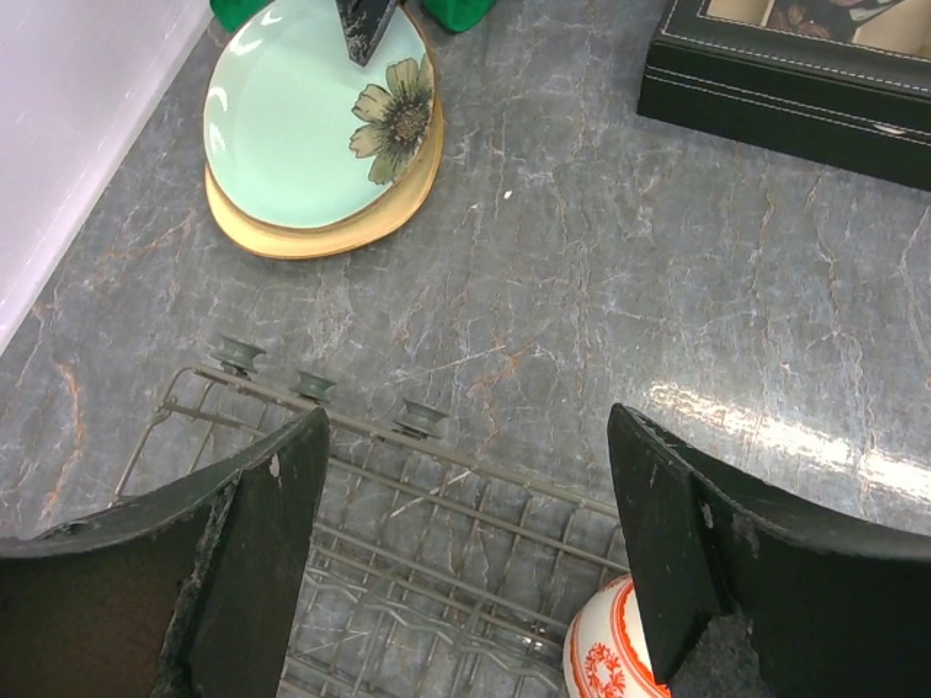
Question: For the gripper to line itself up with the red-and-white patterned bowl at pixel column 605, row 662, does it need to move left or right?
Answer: right

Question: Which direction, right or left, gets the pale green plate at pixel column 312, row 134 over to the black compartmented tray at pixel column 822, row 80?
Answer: right

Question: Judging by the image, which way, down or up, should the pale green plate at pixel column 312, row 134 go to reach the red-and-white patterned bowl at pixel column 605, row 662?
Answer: down

